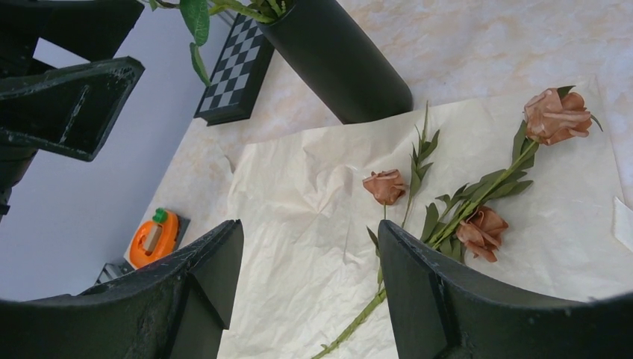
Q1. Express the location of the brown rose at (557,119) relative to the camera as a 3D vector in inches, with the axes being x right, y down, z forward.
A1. 7.4, -1.9, 9.7

